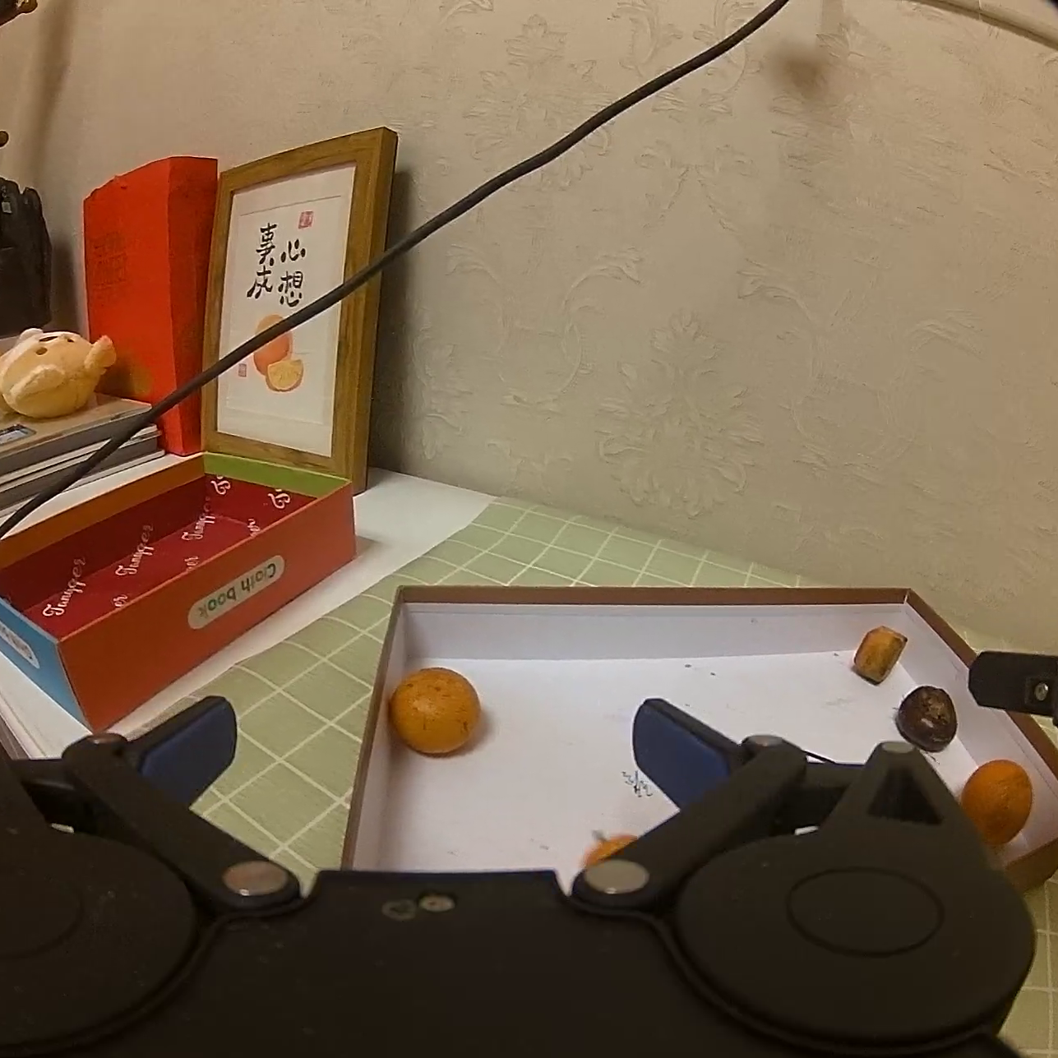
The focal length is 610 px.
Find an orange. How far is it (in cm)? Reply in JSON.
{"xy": [436, 709], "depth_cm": 26.1}
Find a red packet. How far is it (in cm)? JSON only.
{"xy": [144, 296], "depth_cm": 62.7}
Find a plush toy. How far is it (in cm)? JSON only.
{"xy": [37, 370], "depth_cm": 58.2}
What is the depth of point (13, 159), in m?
0.956
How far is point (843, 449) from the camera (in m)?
0.386
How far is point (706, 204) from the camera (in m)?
0.374
